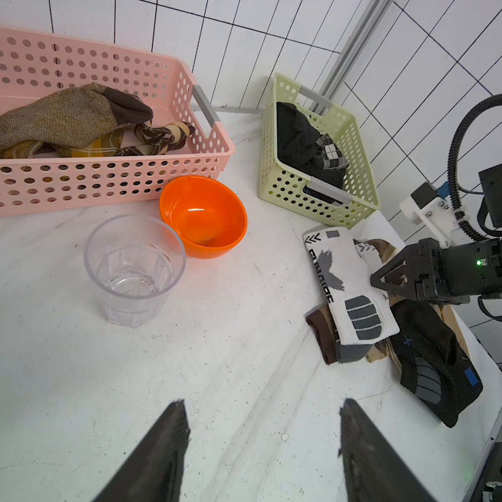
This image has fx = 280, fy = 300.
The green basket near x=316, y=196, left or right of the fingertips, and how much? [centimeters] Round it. Roughly 11 cm right.
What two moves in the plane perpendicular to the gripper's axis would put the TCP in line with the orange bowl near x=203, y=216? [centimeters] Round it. Shift 7 cm left and 5 cm down.
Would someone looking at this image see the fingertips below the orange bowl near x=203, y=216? Yes.
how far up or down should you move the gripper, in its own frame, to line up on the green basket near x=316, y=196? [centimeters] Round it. Move 5 cm down.
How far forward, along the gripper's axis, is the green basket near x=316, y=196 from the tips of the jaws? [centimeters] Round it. 40 cm.
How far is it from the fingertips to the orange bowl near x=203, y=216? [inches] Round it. Around 13 in to the orange bowl near x=203, y=216.
